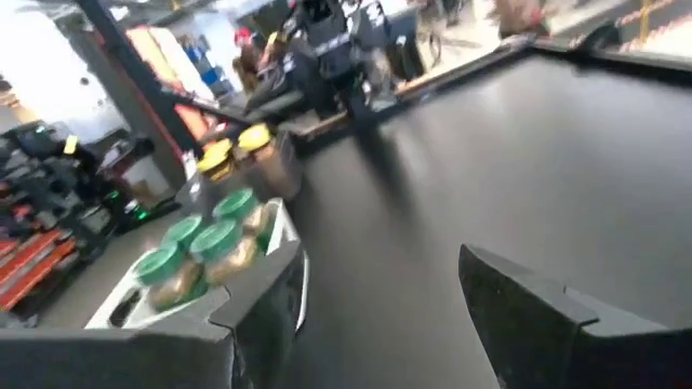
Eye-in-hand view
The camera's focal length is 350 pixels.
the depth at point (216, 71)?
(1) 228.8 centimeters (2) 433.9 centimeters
(2)

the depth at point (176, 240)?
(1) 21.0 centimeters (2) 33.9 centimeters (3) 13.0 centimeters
(2)

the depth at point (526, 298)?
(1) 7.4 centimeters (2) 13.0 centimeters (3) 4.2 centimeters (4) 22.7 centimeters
(1)

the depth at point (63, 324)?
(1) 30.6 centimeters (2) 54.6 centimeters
(2)

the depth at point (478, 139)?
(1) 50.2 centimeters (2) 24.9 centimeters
(1)

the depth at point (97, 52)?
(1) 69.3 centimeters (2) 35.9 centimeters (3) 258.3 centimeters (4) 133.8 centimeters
(3)

